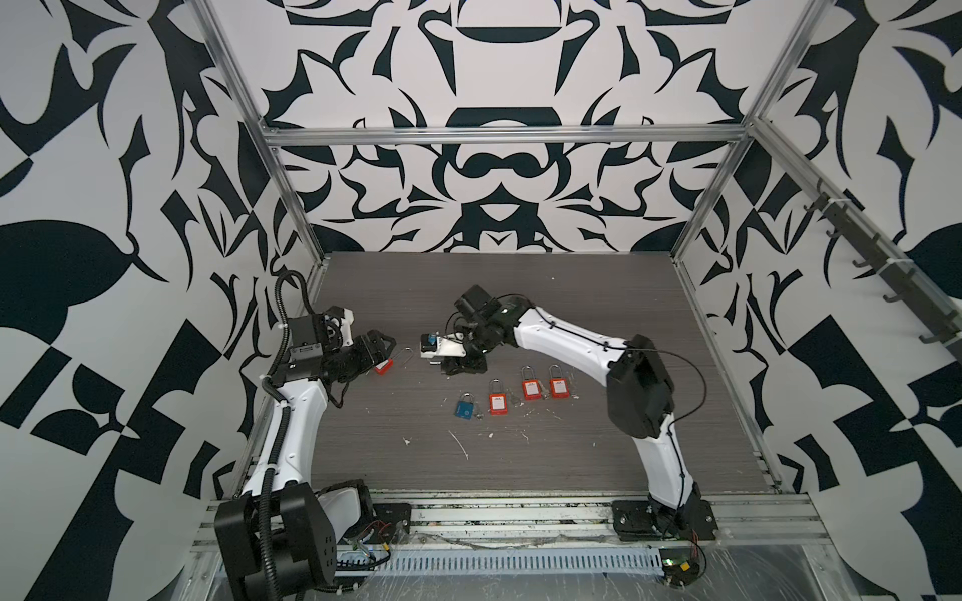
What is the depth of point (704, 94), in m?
0.91
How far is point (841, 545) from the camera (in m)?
0.73
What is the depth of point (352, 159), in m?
1.03
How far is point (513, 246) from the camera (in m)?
1.27
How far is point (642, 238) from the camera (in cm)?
124.9
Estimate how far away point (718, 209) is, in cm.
110.3
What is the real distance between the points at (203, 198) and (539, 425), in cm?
87.3
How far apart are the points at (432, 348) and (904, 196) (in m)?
0.84
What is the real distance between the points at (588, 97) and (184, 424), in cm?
111.0
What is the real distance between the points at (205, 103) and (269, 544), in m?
0.87
